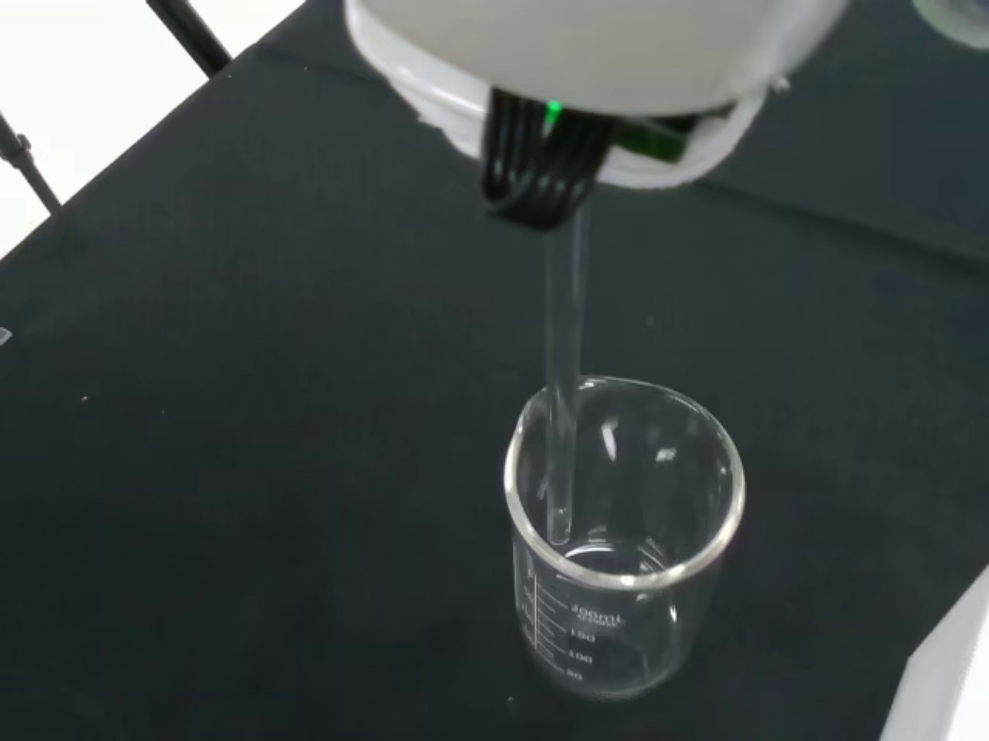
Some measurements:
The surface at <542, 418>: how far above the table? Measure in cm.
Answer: 8.9 cm
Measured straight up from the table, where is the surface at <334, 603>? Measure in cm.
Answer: 0.0 cm
